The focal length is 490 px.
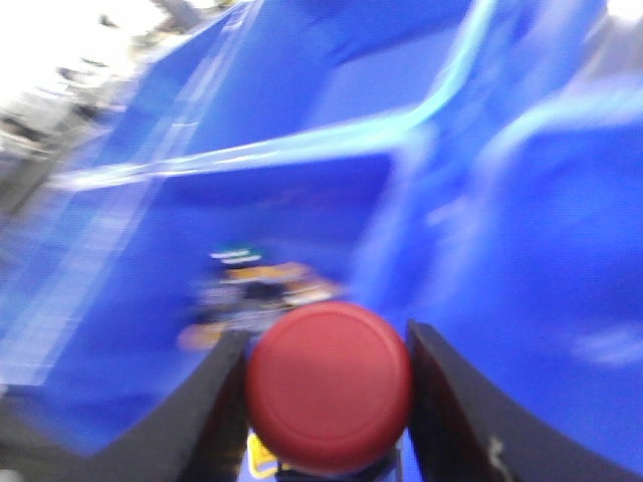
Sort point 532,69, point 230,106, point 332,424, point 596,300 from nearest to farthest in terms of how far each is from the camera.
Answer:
point 332,424 → point 596,300 → point 532,69 → point 230,106

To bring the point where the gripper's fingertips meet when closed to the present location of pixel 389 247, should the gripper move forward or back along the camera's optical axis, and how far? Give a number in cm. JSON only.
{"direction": "forward", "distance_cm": 17.4}

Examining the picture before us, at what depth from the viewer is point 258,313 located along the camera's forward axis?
0.513 m

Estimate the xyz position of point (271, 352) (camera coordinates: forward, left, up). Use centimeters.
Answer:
(10.6, 1.0, -2.6)

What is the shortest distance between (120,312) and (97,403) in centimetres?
9.6

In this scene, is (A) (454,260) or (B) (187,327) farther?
(B) (187,327)

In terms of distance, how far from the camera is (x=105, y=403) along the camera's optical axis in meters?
0.537

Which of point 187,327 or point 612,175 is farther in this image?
point 187,327

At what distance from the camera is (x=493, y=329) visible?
271 mm

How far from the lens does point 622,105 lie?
0.750 ft

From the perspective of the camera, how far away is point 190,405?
0.081 metres

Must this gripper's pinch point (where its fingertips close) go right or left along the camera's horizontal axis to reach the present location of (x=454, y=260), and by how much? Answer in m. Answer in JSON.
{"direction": "right", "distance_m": 0.063}

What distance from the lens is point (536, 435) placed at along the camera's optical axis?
0.070 meters

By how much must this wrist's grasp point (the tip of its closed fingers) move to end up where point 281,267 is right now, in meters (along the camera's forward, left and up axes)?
(0.433, 0.044, -0.010)

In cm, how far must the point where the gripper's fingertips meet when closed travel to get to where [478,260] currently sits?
15.7

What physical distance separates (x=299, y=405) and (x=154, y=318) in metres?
0.520

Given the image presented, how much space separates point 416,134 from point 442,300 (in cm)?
12.4

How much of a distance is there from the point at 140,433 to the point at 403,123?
282 millimetres

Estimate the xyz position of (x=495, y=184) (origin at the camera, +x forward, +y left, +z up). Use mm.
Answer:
(253, -90, 23)

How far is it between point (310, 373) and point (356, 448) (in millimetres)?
17

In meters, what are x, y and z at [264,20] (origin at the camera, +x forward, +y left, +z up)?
(0.661, 0.071, 0.278)

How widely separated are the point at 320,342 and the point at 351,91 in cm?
61.5

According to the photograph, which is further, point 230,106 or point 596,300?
point 230,106

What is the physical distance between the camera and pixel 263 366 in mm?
104

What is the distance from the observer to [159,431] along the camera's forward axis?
0.245 ft

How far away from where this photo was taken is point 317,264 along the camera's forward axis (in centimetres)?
51.6

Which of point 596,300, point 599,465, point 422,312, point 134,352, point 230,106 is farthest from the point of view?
point 230,106
